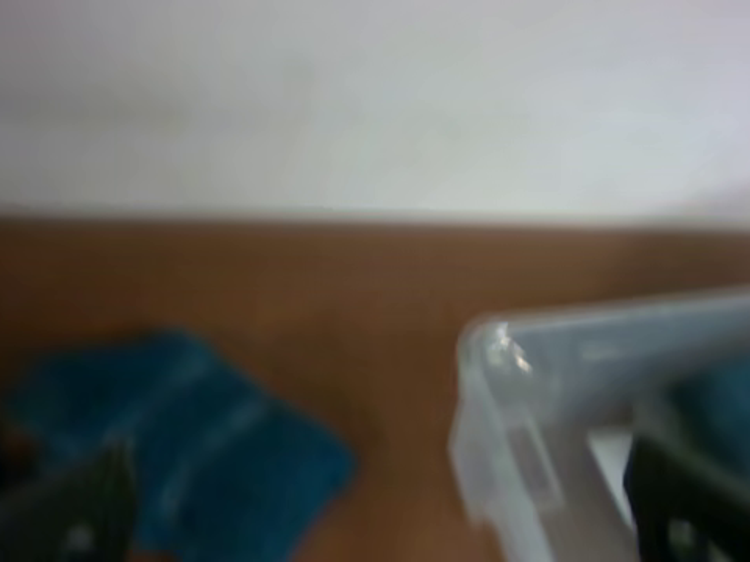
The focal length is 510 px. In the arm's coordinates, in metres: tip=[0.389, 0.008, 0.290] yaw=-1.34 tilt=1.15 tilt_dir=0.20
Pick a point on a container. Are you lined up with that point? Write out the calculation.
Container: pixel (558, 367)
Spot straight below the gripper: below the image
Error right in the image ≈ 0.146 m
Error up in the image ≈ 0.155 m
Image right, in the arm's axes = (cos(yaw), sin(yaw)) = (cos(-1.34), sin(-1.34)) = (0.229, -0.973)
Image up, in the arm's axes = (-sin(yaw), cos(yaw)) = (0.973, 0.229)
Move = error right * image right + error up * image up = 0.146 * (0.229, -0.973) + 0.155 * (0.973, 0.229) = (0.184, -0.107) m
Goal = tip + move = (0.389, 0.008) + (0.184, -0.107) = (0.573, -0.099) m
Distance to move = sqrt(0.184^2 + (-0.107)^2) = 0.213 m
Lined up (within 0.02 m)? 0.213 >= 0.02, so no
